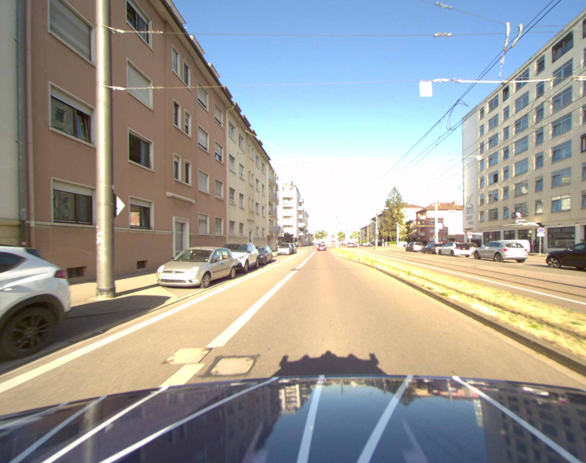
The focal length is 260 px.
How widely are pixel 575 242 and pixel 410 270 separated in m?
24.9

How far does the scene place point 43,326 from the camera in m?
4.38

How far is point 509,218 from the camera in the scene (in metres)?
33.3

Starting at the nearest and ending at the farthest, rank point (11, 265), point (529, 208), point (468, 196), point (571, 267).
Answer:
point (11, 265) < point (571, 267) < point (529, 208) < point (468, 196)

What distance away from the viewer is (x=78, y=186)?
1048cm

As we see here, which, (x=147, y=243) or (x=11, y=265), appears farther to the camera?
(x=147, y=243)

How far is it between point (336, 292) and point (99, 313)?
639 centimetres

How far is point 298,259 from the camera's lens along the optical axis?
83.8 ft

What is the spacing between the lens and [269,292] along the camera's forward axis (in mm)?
9068

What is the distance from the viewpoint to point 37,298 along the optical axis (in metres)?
4.31

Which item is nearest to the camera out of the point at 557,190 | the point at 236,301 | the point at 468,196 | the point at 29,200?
the point at 236,301

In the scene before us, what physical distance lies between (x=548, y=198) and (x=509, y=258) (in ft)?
58.6

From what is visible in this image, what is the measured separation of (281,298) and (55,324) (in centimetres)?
483

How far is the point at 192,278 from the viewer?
9.17 m

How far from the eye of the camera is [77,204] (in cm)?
1071

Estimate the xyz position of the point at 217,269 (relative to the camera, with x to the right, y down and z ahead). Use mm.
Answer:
(-2864, 1511, 10554)

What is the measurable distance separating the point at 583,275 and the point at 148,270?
73.9 feet

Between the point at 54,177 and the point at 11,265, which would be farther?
the point at 54,177

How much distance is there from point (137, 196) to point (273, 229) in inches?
1312

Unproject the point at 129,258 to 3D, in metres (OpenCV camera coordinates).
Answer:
(-7.26, 1.25, 12.66)

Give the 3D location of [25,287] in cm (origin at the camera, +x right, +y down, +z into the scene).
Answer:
(-384, 83, 425)

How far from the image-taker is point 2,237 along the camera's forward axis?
8.17m

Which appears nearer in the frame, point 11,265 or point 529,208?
point 11,265
